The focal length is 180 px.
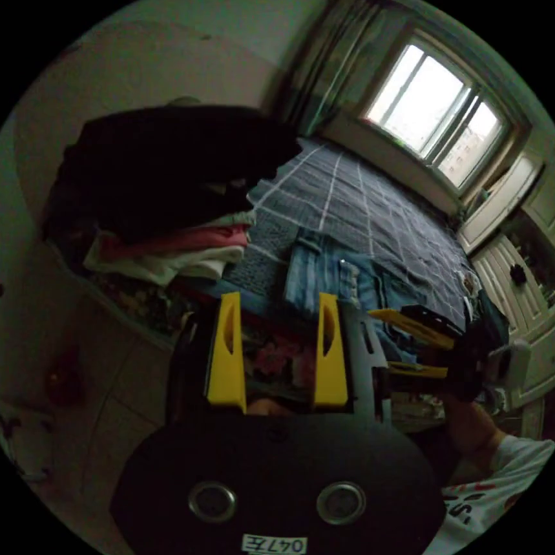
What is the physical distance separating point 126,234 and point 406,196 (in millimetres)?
2816

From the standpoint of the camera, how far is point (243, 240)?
419 mm

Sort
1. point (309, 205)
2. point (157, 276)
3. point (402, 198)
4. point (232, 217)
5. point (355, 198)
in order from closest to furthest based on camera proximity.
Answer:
1. point (157, 276)
2. point (232, 217)
3. point (309, 205)
4. point (355, 198)
5. point (402, 198)

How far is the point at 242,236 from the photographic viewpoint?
0.423 metres

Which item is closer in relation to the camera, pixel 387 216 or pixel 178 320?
pixel 178 320

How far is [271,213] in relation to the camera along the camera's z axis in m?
0.613

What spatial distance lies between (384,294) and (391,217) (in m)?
0.935

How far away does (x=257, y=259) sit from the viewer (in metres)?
0.456

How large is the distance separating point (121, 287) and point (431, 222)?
2952 millimetres

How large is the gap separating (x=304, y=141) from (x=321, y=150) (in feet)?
0.776

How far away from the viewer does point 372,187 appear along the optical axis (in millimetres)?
1432

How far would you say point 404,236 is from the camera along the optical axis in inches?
41.64

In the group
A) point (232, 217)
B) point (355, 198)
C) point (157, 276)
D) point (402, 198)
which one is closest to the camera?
point (157, 276)

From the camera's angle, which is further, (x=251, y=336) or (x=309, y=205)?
(x=309, y=205)

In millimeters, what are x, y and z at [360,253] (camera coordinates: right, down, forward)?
(281, -85, 585)

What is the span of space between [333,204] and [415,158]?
8.024ft

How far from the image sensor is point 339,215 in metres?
0.798

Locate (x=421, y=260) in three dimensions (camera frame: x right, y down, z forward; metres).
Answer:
(0.938, -0.136, 0.975)

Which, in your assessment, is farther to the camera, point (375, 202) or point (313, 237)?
point (375, 202)

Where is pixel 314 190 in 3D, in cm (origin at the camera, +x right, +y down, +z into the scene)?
(18.6, -45.0, 87.6)

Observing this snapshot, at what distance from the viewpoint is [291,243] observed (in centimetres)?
54.3

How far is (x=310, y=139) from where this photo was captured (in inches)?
73.23

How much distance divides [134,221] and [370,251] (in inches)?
31.36
